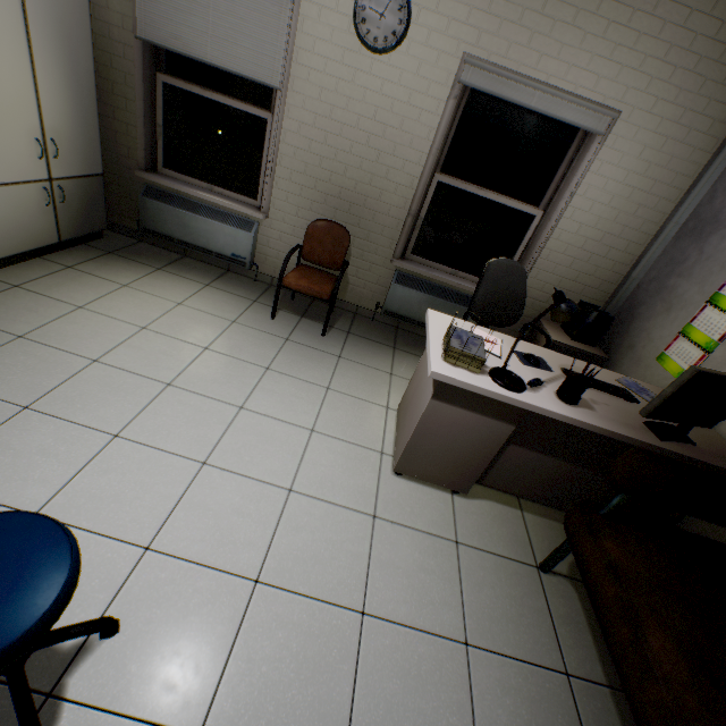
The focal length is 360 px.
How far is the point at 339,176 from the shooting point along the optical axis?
3.46m

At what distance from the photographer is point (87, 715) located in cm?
116

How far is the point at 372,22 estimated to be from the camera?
2.82 metres

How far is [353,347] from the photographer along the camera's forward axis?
139 inches

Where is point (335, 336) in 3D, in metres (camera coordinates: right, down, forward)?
(-0.28, -0.26, 3.60)

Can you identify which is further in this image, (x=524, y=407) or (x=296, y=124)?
(x=296, y=124)

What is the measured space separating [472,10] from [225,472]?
3719 mm

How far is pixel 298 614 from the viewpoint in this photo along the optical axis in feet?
5.14

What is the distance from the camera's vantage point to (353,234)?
3.71m

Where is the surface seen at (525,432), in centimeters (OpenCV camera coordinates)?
(93, 40, 207)

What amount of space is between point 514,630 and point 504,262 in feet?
8.32

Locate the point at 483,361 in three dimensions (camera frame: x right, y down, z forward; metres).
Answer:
(0.63, -0.01, 1.90)

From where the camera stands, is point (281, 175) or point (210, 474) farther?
point (281, 175)

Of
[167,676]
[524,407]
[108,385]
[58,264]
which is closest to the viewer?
[167,676]

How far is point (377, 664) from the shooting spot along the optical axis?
1.50 metres

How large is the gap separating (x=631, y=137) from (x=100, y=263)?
15.7 feet

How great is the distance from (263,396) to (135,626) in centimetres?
145

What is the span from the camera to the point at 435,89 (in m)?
3.02

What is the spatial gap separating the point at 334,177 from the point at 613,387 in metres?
2.92

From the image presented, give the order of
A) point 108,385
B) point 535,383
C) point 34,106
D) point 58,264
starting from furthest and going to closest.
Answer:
point 58,264, point 34,106, point 108,385, point 535,383

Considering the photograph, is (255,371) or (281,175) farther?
(281,175)

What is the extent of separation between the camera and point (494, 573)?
1998 mm

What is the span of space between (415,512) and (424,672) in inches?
30.1
